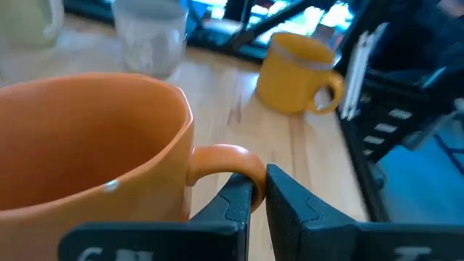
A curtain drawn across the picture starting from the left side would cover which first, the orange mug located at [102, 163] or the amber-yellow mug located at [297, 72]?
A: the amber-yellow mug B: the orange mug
B
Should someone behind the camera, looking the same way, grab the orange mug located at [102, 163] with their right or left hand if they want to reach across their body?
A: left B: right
B
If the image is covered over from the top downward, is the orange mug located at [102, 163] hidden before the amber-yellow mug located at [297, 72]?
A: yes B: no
B
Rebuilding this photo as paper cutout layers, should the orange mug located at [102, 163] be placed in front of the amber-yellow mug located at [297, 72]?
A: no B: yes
B
